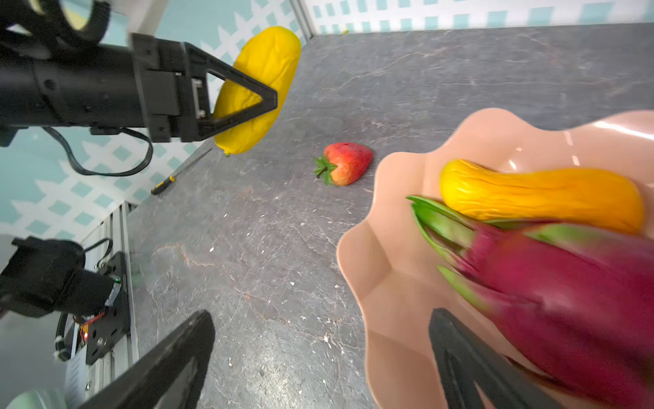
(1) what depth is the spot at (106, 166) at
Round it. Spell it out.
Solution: fifty-eight centimetres
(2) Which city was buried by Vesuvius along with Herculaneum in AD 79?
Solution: Pompeii was buried by the eruption of Vesuvius in AD 79.
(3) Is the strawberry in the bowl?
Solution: No, it's on the table.
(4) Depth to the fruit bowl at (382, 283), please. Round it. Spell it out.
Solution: twenty centimetres
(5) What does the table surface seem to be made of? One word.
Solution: Stone
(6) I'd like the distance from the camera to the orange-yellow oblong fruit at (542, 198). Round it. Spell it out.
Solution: seventeen centimetres
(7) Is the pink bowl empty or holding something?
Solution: The pink bowl is holding fruit.
